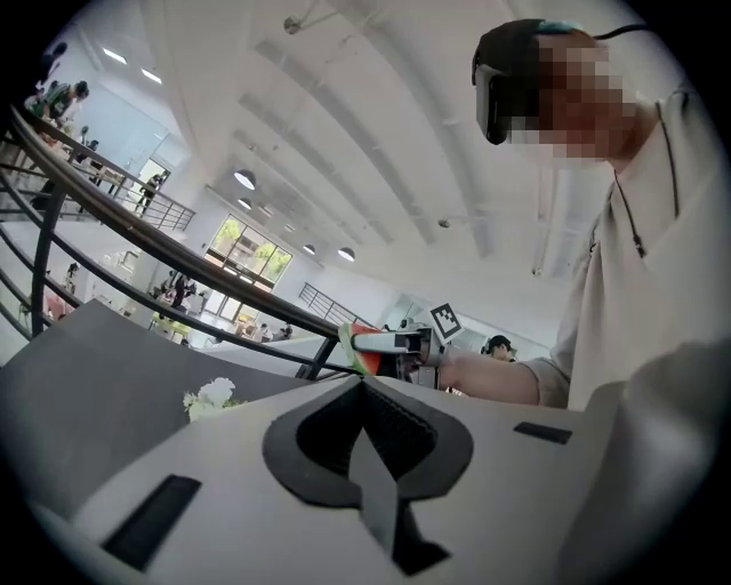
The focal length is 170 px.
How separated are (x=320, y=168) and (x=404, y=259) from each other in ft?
10.065

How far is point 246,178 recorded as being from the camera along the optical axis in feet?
8.006

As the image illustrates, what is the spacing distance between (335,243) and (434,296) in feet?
14.163

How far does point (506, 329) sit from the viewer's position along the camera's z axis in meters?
2.492

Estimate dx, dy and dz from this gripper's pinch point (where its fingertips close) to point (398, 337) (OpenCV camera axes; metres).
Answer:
(0.042, 0.013, 0.129)

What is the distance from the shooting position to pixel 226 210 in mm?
4661

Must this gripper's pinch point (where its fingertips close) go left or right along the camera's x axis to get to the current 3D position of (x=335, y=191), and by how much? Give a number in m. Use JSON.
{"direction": "left", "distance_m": 0.661}

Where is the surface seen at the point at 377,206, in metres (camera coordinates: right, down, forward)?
(0.349, -2.000, 3.820)

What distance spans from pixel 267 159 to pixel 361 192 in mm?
2568

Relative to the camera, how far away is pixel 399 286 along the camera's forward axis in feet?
14.486

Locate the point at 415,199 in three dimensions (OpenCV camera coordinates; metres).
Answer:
(1.023, -1.791, 3.065)

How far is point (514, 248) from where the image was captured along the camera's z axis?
241.6 centimetres

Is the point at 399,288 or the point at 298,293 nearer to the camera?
the point at 399,288

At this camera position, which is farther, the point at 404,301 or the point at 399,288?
the point at 404,301

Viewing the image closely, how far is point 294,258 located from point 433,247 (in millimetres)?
5069

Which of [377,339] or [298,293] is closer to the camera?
[377,339]

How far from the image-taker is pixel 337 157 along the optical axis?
2.936 m

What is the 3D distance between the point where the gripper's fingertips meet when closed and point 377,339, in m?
0.123

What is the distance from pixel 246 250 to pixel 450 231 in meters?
6.424

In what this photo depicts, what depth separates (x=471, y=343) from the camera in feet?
12.890

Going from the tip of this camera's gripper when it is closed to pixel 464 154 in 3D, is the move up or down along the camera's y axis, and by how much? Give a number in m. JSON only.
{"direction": "up", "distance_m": 1.805}

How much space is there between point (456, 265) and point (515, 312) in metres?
1.587

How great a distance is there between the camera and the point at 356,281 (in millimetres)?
5486

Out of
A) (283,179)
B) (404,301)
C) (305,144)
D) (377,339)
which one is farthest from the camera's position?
(404,301)

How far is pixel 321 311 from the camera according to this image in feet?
19.432

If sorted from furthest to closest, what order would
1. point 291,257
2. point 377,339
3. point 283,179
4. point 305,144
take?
1. point 291,257
2. point 283,179
3. point 305,144
4. point 377,339

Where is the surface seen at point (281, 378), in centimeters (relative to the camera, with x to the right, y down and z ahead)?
(-30.7, 33.3, 58.0)
